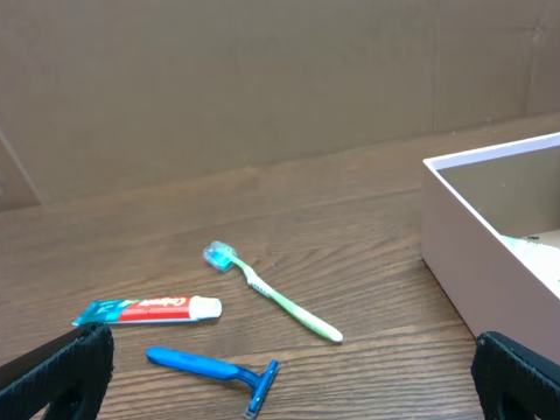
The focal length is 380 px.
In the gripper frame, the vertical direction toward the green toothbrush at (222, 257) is down.
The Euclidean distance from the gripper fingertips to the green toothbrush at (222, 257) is 317 mm.
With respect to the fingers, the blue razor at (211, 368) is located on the left.
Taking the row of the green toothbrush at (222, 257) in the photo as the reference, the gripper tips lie below it.
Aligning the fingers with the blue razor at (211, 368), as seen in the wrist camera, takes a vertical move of 154 mm down.
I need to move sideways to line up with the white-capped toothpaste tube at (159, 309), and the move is 119 mm left.
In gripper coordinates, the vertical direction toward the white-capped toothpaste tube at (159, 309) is down.
